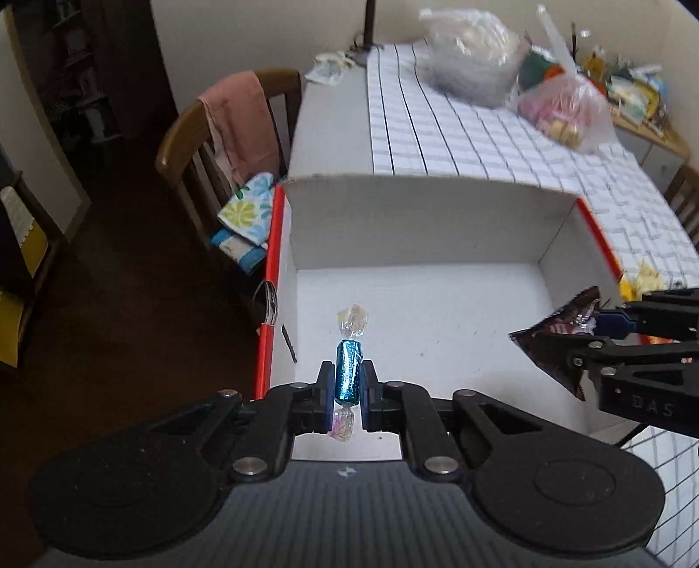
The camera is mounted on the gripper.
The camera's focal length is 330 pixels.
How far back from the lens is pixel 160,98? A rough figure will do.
201 centimetres
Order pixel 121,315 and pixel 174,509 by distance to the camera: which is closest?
Pixel 174,509
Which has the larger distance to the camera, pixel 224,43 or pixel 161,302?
Pixel 161,302
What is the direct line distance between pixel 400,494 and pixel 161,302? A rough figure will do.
131 centimetres
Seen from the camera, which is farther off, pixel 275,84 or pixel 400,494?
Pixel 275,84
